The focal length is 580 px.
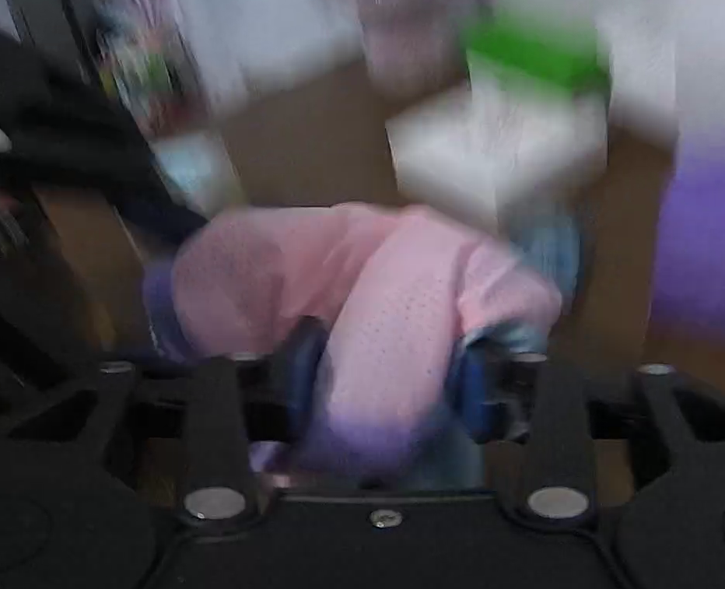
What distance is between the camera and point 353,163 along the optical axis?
1.585 feet

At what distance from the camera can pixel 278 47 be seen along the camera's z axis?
1.067 meters

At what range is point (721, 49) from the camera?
1.200ft

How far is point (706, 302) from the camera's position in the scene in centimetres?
23.7

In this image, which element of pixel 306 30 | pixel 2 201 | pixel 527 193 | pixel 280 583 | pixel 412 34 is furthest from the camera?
pixel 306 30

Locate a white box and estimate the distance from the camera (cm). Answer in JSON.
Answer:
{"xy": [495, 149], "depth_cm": 38.8}

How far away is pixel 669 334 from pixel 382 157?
0.287 m

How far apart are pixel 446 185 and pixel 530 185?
5.7cm

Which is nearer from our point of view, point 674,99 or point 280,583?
point 280,583

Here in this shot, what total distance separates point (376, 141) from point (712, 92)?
0.966ft

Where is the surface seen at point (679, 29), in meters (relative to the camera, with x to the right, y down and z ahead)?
(0.264, -0.212, 0.393)

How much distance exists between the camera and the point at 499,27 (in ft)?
1.577

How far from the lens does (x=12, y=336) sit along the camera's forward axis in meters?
0.129

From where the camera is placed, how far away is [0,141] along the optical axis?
14.5cm

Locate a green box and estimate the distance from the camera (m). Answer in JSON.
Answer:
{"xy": [534, 56], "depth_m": 0.424}

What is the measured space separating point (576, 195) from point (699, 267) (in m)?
0.162

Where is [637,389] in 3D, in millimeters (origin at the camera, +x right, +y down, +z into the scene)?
(43, 16, 83)

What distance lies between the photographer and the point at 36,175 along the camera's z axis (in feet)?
0.508

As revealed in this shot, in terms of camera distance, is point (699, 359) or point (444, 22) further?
point (444, 22)
